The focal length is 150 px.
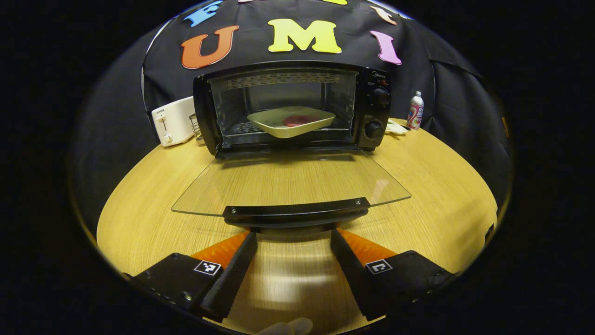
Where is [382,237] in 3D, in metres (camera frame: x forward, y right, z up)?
(0.127, 0.093, -0.081)

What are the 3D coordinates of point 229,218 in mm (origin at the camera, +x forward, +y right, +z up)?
(119, -61, -49)

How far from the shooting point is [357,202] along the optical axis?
118mm

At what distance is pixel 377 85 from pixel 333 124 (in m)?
0.118

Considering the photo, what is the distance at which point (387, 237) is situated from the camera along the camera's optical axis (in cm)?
12.5

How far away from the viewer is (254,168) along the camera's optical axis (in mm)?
237

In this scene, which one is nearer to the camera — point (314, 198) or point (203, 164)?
point (314, 198)

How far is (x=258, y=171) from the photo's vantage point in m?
0.230

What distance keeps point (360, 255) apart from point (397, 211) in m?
0.106

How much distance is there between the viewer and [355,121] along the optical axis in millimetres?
223

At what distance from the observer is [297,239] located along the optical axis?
0.454ft

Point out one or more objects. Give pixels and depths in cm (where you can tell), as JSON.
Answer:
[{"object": "wooden table", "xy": [432, 186]}, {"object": "electric oven", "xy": [292, 107], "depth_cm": 31.6}, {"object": "white toaster", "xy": [172, 121]}]

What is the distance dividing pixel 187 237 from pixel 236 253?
3.78 inches

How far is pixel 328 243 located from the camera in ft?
0.437

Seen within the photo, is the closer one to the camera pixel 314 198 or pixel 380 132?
pixel 314 198

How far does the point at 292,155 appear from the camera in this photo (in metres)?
0.264

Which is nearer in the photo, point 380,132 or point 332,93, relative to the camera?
point 380,132

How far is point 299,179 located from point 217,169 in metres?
0.148
